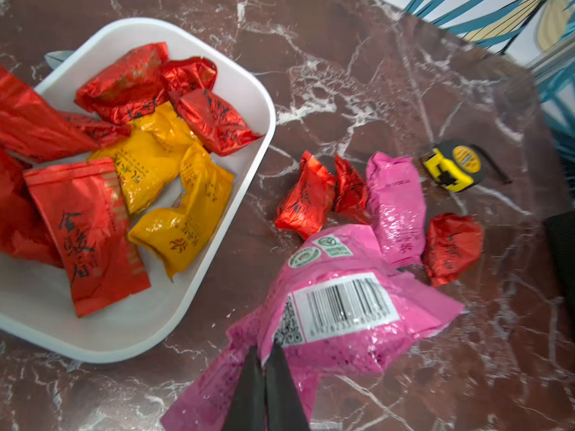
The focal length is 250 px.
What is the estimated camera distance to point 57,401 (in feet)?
0.548

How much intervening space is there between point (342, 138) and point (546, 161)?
0.444m

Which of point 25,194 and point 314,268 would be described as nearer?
point 314,268

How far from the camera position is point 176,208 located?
18.4cm

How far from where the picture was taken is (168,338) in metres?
0.205

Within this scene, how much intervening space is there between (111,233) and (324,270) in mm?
175

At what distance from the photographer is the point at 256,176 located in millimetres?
280

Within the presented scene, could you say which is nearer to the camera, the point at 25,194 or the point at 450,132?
the point at 25,194

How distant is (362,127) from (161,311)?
0.329m

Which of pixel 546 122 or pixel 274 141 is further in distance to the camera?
pixel 546 122

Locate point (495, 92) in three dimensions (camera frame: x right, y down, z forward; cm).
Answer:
(40.0, -22.4, 52.6)

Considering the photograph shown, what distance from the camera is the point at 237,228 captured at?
0.835ft

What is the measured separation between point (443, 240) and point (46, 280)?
40.8cm

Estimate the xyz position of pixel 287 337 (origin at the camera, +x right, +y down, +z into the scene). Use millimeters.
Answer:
(-1, 40, 87)

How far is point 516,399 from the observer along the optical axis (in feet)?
1.080

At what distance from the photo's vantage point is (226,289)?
0.768ft

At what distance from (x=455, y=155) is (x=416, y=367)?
0.261 meters

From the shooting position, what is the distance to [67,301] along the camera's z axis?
0.580 feet

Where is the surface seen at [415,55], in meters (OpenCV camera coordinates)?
(0.223, -0.266, 0.465)

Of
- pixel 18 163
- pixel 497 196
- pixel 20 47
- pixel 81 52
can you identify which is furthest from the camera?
pixel 497 196

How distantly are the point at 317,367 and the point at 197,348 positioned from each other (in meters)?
0.164

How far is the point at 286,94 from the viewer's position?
1.083 feet

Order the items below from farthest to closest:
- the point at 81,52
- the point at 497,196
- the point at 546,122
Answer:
the point at 546,122 > the point at 497,196 > the point at 81,52
